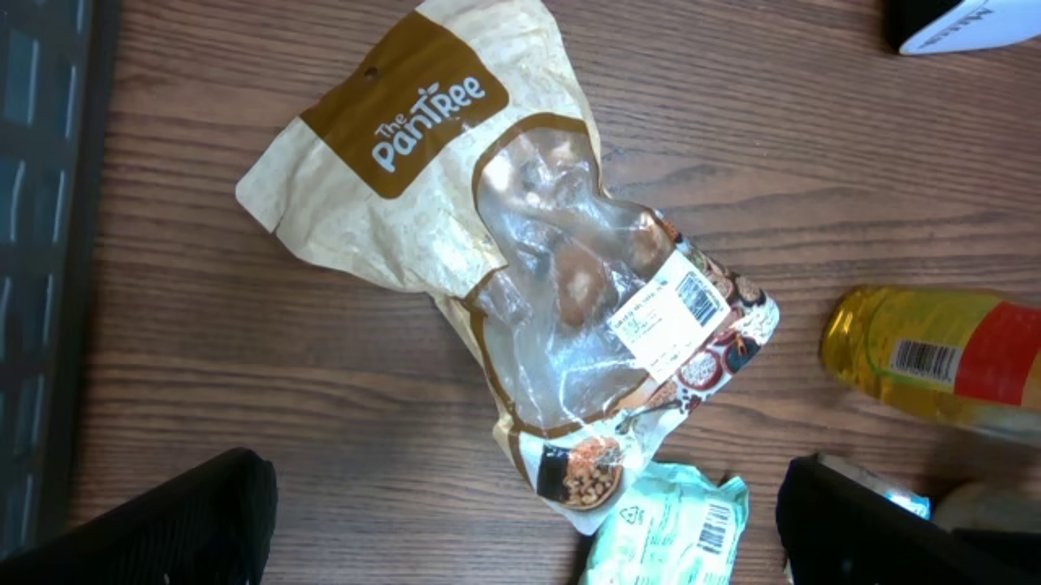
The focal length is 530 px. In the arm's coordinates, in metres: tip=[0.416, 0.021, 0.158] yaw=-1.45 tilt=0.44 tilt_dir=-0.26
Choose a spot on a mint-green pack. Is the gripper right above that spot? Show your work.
Mint-green pack: at (674, 527)
Where the gripper would land: (460, 345)
Offset right in the image ≈ 0.103 m
Offset up in the image ≈ -0.089 m
Image right, in the arm's axes = (cos(yaw), sin(yaw)) = (cos(-1.45), sin(-1.45)) = (0.121, -0.993)
Image up, in the arm's axes = (-sin(yaw), cos(yaw)) = (0.993, 0.121)
Move = offset right · image right + offset up · image up = 0.103 · (0.121, -0.993) + (-0.089) · (0.993, 0.121) = (-0.076, -0.113) m
New position = tip + move = (0.416, 0.021) + (-0.076, -0.113) = (0.340, -0.092) m
Distance to move = √((-0.076)² + (-0.113)²) = 0.136 m
Lined up (within 0.02 m)? 0.136 ≥ 0.02, so no
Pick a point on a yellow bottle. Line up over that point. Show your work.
Yellow bottle: at (934, 348)
Where the gripper would land: (460, 345)
Offset right in the image ≈ 0.201 m
Offset up in the image ≈ 0.006 m
Image right, in the arm's axes = (cos(yaw), sin(yaw)) = (cos(-1.45), sin(-1.45)) = (0.121, -0.993)
Image up, in the arm's axes = (-sin(yaw), cos(yaw)) = (0.993, 0.121)
Move = offset right · image right + offset up · image up = 0.201 · (0.121, -0.993) + 0.006 · (0.993, 0.121) = (0.030, -0.199) m
New position = tip + move = (0.416, 0.021) + (0.030, -0.199) = (0.446, -0.178) m
Distance to move = √(0.030² + (-0.199)²) = 0.201 m
Lined up to begin with (within 0.02 m)? 0.201 ≥ 0.02, so no
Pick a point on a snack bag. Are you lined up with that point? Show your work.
Snack bag: at (425, 187)
Where the gripper would land: (460, 345)
Offset right in the image ≈ -0.017 m
Offset up in the image ≈ 0.068 m
Image right, in the arm's axes = (cos(yaw), sin(yaw)) = (cos(-1.45), sin(-1.45)) = (0.121, -0.993)
Image up, in the arm's axes = (-sin(yaw), cos(yaw)) = (0.993, 0.121)
Move = offset right · image right + offset up · image up = -0.017 · (0.121, -0.993) + 0.068 · (0.993, 0.121) = (0.065, 0.025) m
New position = tip + move = (0.416, 0.021) + (0.065, 0.025) = (0.481, 0.046) m
Distance to move = √(0.065² + 0.025²) = 0.070 m
Lined up (within 0.02 m)? 0.070 ≥ 0.02, so no
